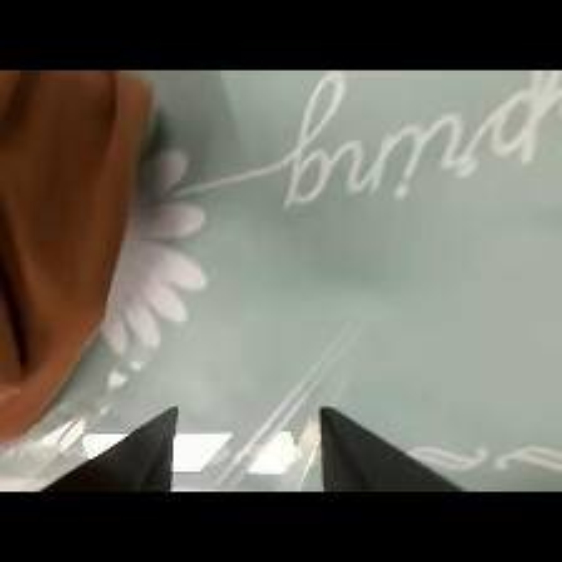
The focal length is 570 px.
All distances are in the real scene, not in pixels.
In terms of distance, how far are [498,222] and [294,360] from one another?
0.089 metres

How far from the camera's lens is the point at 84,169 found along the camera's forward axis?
20.6 centimetres

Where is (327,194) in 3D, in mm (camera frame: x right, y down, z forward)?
(28, -40, 194)

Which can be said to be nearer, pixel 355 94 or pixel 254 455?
pixel 355 94

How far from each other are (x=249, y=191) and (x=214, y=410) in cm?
10.1

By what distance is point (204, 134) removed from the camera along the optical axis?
20.8 cm

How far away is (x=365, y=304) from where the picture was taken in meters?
0.202

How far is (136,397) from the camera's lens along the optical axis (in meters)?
0.274

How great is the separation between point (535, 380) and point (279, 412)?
3.83 inches

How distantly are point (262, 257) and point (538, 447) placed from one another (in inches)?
4.53

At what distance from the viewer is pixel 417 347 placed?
19.9 centimetres

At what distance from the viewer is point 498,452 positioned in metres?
0.201

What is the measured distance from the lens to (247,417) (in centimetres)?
24.9

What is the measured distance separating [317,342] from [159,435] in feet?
0.252

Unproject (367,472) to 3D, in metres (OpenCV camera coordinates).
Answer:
(0.031, 0.041, 0.146)

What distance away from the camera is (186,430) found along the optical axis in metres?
0.268

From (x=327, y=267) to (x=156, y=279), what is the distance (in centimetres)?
7.6

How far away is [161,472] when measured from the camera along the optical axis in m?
0.170

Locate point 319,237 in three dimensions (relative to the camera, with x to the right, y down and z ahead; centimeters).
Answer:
(2.7, -2.6, 20.1)

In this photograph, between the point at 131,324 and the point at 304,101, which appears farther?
the point at 131,324
